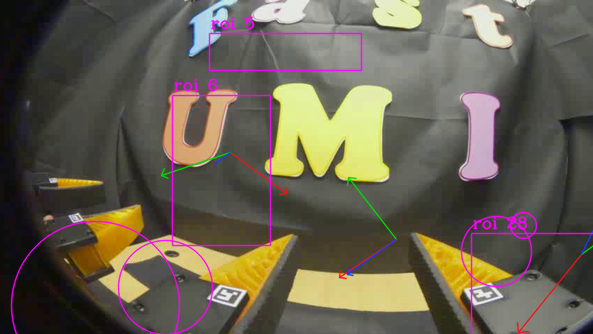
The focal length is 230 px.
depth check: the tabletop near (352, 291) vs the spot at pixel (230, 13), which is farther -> The spot at pixel (230, 13).
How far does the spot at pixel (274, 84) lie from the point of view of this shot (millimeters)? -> ~648 millimetres.
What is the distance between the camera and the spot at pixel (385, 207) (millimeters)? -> ~581 millimetres.
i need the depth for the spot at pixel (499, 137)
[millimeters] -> ~501 millimetres.
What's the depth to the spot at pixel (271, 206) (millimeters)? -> ~641 millimetres.
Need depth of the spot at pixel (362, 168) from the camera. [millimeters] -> ~591 millimetres.
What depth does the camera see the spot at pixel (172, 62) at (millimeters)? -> ~669 millimetres.
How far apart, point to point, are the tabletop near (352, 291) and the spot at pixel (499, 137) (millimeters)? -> ~734 millimetres.
